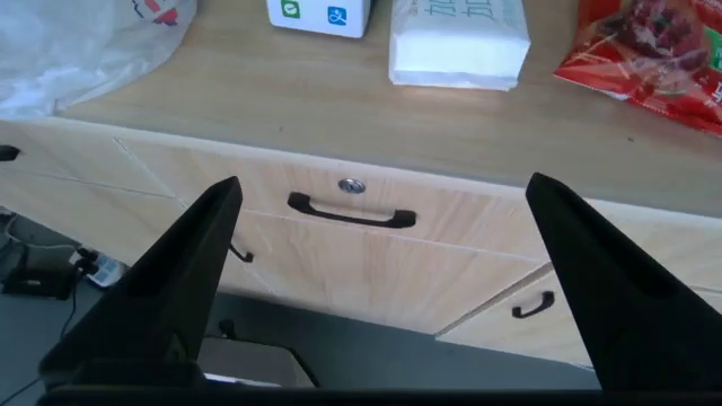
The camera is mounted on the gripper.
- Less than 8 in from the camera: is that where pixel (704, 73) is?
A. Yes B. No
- B
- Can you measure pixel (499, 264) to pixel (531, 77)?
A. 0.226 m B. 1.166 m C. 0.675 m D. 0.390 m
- A
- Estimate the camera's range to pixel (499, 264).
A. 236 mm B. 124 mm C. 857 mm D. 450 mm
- D
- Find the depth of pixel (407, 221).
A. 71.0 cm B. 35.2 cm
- B
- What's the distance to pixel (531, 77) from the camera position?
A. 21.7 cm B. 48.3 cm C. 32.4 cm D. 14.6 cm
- C
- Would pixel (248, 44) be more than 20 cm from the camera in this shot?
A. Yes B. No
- A
